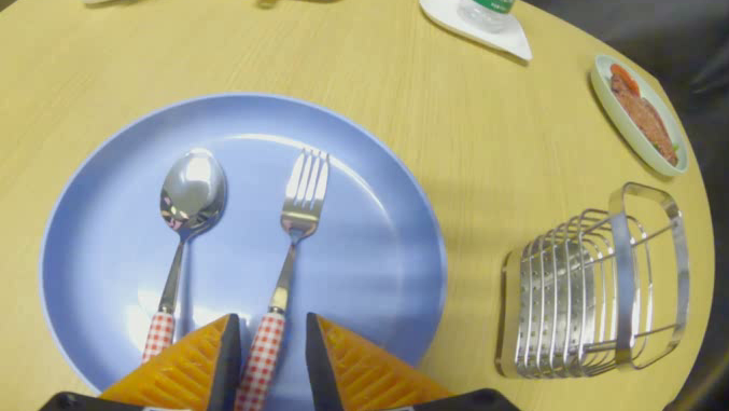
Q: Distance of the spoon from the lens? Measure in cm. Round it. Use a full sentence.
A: The distance from the camera to the spoon is 17 cm.
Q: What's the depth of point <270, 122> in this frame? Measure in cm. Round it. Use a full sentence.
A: The distance from the camera to point <270, 122> comes out to 21 cm.
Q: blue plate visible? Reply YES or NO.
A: YES
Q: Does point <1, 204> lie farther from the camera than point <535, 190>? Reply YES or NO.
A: NO
